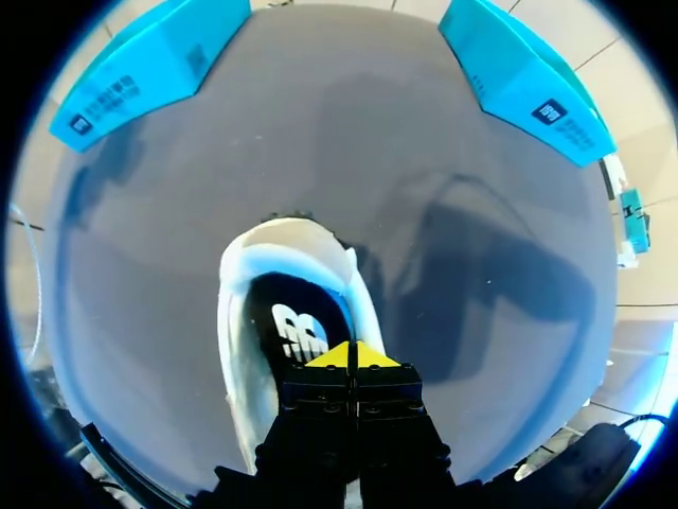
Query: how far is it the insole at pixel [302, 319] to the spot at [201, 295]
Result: 127mm
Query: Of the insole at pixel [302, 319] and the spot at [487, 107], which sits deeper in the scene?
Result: The spot at [487, 107]
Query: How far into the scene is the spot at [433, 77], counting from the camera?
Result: 229mm
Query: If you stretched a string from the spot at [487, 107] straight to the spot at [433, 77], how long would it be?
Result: 92mm
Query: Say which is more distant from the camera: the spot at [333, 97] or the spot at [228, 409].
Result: The spot at [333, 97]
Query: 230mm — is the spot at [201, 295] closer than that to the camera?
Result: Yes
